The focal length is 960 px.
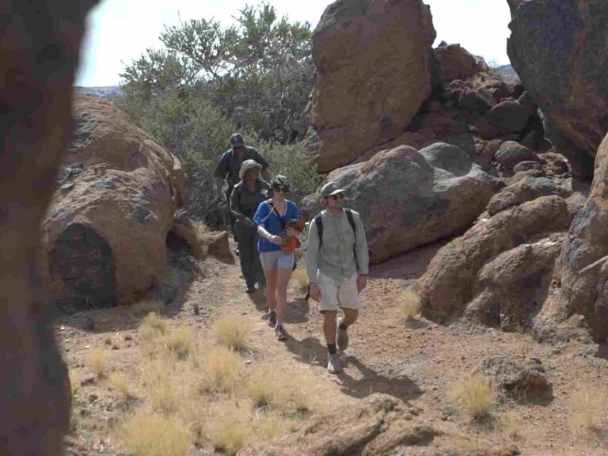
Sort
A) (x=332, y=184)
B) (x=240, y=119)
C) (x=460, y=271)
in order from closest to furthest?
(x=332, y=184)
(x=460, y=271)
(x=240, y=119)

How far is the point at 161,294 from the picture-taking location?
12.6 m

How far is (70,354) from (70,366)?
2.25 feet

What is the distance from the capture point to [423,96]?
1831cm

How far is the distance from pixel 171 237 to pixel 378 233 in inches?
128

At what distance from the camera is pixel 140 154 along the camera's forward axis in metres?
13.7

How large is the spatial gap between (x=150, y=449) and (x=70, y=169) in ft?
22.5

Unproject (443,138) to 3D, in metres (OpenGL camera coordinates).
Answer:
(2.61, 1.68, -17.86)

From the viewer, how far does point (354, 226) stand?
9.19 metres

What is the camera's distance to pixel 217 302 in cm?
1256

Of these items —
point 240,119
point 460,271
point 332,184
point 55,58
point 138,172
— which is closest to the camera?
point 55,58

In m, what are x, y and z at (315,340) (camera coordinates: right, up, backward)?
(0.13, -1.24, -10.64)

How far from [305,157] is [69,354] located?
340 inches

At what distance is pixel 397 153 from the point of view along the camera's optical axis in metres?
13.8

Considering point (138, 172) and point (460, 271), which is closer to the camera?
point (460, 271)

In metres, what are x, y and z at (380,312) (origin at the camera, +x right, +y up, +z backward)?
(0.94, -1.04, -11.80)

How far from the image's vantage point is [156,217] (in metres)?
12.9

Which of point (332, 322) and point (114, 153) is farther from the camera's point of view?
point (114, 153)

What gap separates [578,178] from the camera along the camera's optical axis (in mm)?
13834

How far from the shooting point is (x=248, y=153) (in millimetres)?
13346

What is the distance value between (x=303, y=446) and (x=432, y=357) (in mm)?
4395

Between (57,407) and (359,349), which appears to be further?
(359,349)

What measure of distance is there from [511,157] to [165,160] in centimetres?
566
